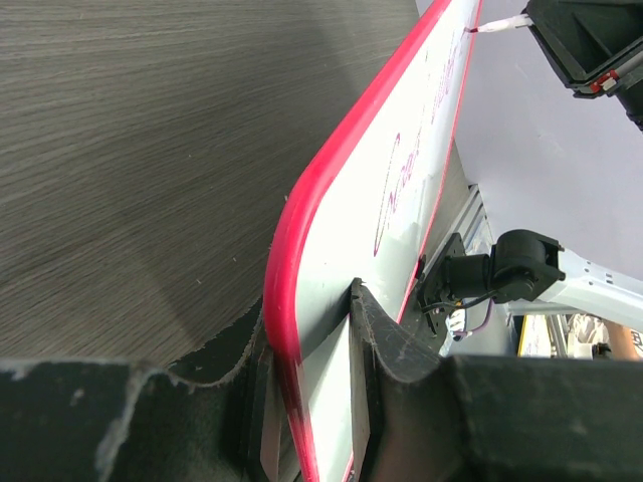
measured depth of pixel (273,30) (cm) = 36
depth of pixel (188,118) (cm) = 27
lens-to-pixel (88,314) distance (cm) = 20
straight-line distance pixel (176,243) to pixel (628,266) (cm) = 84
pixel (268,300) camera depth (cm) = 9
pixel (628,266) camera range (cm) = 75
